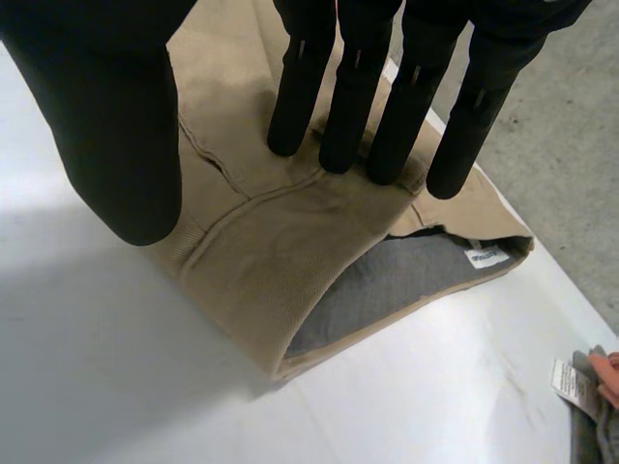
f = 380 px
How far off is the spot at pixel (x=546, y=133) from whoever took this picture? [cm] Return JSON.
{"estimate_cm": 53.0}

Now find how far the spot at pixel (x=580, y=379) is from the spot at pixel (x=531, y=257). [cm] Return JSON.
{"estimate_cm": 20.4}

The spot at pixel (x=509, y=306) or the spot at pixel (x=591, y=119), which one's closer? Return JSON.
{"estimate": "spot at pixel (x=509, y=306)"}

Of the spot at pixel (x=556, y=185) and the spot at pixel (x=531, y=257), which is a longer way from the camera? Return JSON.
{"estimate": "spot at pixel (x=556, y=185)"}

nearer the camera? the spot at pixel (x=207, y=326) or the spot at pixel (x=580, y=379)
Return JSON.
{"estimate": "spot at pixel (x=207, y=326)"}

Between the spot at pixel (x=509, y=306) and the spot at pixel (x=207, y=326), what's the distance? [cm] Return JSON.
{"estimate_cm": 26.4}

